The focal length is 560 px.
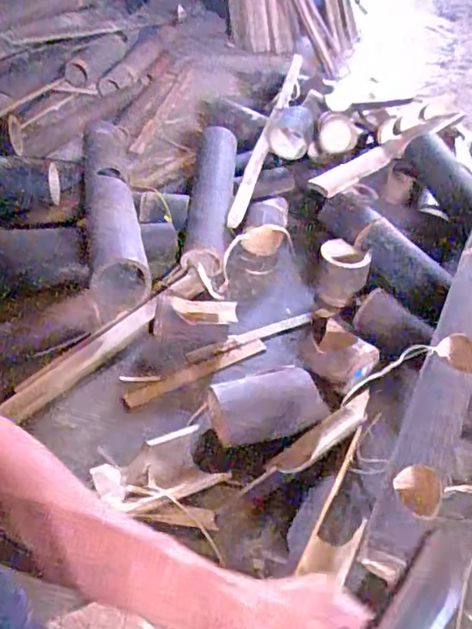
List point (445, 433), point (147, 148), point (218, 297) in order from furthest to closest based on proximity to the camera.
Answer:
point (147, 148), point (218, 297), point (445, 433)

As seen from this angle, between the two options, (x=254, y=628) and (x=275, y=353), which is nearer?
(x=254, y=628)

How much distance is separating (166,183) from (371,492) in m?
0.669

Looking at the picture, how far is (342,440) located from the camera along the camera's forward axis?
683 millimetres

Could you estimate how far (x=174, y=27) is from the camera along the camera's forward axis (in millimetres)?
1611

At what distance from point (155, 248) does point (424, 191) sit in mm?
480

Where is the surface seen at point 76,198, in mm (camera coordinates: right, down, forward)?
(-284, -206, 969)

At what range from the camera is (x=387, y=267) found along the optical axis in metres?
0.869

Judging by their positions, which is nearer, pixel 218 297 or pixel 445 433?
pixel 445 433

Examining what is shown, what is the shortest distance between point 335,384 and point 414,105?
34.26 inches

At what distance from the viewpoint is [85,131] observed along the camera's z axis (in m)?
1.245

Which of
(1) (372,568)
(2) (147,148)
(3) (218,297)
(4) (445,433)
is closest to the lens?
(1) (372,568)

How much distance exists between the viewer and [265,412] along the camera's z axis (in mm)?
714

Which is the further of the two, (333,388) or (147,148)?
(147,148)

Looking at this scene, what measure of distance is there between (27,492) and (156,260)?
623 millimetres

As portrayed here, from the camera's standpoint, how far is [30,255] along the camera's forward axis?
88.3cm

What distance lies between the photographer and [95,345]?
81.5 cm

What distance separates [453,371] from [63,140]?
1.002m

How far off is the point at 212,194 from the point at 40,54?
1.904ft

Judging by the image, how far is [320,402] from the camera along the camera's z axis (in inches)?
28.08

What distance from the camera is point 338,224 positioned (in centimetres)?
92.3

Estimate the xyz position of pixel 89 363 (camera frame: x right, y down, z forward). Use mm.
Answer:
(-212, 70, 801)

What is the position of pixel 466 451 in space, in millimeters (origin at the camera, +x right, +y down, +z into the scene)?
(299, 176, 758)
